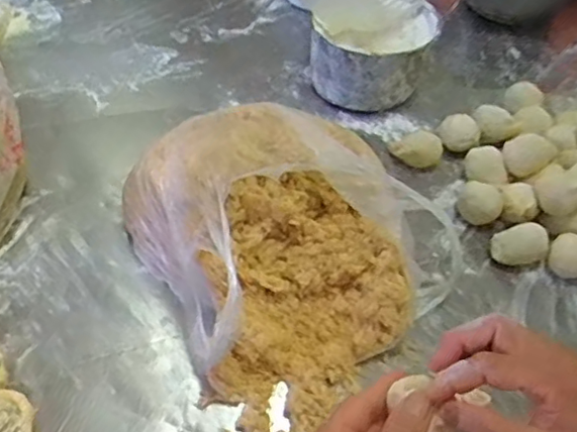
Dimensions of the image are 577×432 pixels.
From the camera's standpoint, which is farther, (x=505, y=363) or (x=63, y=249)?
(x=63, y=249)

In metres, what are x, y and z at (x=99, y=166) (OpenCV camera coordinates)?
(-0.232, -0.062, 0.720)

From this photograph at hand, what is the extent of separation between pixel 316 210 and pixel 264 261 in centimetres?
7.1

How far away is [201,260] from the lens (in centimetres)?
51.3

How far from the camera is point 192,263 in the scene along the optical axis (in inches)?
20.33

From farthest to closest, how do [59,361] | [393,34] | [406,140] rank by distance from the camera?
1. [393,34]
2. [406,140]
3. [59,361]

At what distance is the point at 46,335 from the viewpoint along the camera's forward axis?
1.707ft

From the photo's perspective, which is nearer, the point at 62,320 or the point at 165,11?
the point at 62,320

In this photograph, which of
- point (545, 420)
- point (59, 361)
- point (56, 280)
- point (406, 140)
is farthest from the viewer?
point (406, 140)

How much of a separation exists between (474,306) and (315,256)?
0.525ft

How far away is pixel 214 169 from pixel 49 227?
0.689ft

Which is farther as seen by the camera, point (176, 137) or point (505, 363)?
point (176, 137)

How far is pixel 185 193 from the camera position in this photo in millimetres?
503

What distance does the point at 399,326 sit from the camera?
0.529 meters

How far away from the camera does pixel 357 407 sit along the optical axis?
1.367 ft

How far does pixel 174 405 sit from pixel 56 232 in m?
0.225

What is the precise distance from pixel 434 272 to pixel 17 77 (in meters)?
0.555

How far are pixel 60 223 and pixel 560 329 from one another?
0.485m

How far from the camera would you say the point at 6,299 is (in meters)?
0.539

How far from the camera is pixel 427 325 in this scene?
57.0 centimetres

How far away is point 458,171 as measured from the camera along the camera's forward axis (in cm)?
69.4

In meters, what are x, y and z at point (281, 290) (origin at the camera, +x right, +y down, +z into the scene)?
(-0.007, 0.065, 0.533)

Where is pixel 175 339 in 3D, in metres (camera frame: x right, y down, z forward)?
(-0.102, 0.111, 0.531)
